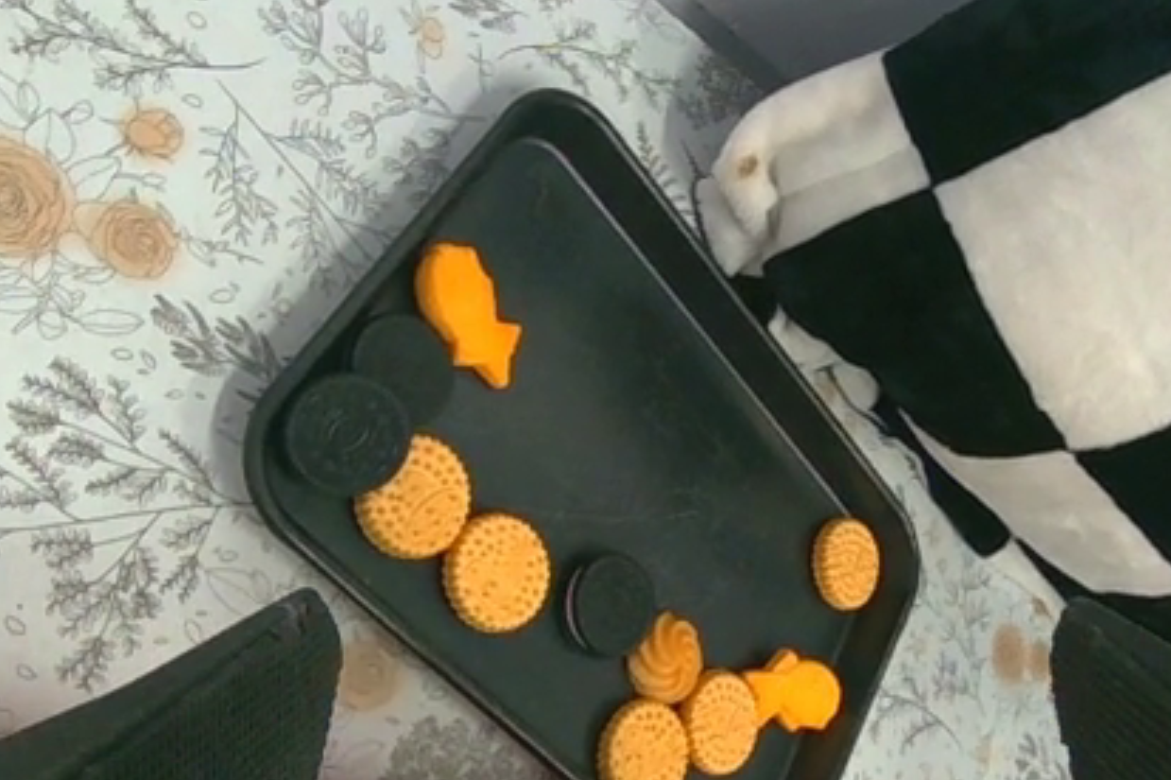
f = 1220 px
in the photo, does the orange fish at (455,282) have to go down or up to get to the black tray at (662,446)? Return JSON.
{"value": "down"}
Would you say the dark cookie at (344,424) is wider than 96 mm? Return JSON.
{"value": false}
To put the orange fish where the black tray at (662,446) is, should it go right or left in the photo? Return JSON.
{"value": "right"}
